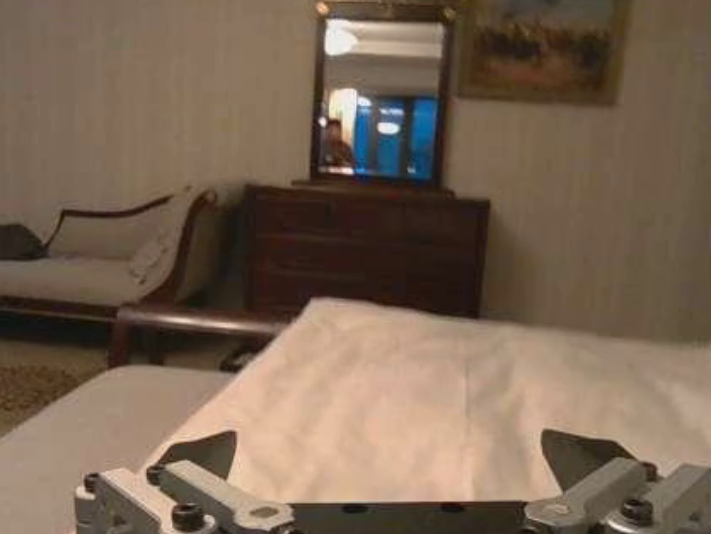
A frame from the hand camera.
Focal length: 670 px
Operator: Tell me the distance from the viewpoint to pixel column 74, row 195.
A: 12.2 feet
B: 6.2 feet
Robot: A
Operator: what depth is pixel column 294, row 311 at
A: 6.9 feet
B: 10.5 feet
Robot: B
Operator: What is the depth value of pixel column 309, row 362?
A: 8.8 feet
B: 2.0 feet
C: 4.1 feet
D: 18.6 feet
Robot: C
Operator: Distance, pixel column 294, row 311 to pixel column 309, row 362?
A: 13.5 feet
B: 6.4 feet
C: 9.3 feet
Robot: B
Operator: Would you say pixel column 653, row 23 lies more than 20 feet from where the camera is?
A: Yes
B: No
Robot: B
Operator: Which has the lower depth value, pixel column 203, row 168 or pixel column 408, row 454?
A: pixel column 408, row 454
B: pixel column 203, row 168
Robot: A
Operator: Has pixel column 469, row 161 got more than 20 feet of space between it and the camera?
A: No
B: Yes
Robot: A
